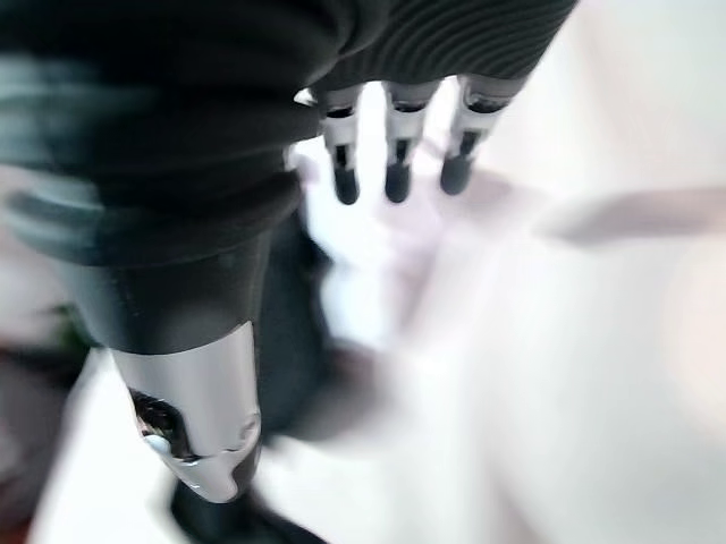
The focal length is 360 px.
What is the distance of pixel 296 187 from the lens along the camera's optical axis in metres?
0.073

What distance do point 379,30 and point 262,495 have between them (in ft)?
1.140

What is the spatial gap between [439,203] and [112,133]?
0.229 m

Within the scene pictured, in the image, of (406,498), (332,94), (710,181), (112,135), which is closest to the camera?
(112,135)

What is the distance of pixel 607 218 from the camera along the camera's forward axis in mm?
192

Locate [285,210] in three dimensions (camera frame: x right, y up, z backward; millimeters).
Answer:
(-12, 16, -72)

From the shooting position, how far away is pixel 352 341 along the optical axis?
0.265 meters

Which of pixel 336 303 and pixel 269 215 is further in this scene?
pixel 336 303

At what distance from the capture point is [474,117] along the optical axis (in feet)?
0.437

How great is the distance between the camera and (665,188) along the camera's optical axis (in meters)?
0.182

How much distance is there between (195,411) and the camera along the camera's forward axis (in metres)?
0.086

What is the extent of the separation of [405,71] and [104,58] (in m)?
0.073

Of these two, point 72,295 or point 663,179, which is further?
point 663,179

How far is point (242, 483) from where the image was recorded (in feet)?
0.378

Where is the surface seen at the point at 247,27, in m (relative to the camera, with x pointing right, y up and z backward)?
(-0.013, 0.034, -0.046)

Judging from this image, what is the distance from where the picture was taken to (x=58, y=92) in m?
0.041

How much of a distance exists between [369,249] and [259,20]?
21.4cm

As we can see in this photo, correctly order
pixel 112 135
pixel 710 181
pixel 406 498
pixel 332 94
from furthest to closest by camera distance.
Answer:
1. pixel 406 498
2. pixel 710 181
3. pixel 332 94
4. pixel 112 135

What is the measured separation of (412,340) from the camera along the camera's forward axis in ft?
0.792

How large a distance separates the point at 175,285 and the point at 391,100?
10.0 cm

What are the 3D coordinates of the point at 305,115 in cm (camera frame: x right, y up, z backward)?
(-0.7, 3.1, -6.4)

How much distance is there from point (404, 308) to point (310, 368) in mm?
86
